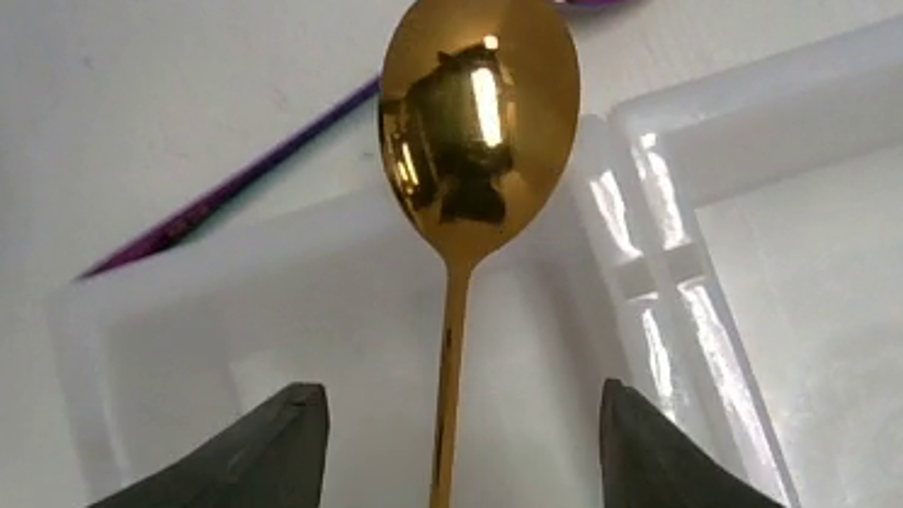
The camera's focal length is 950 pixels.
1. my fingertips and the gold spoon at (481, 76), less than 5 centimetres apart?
no
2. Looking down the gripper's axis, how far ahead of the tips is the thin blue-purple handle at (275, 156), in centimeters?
about 12.4 centimetres
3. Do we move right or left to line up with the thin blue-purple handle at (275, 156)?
left
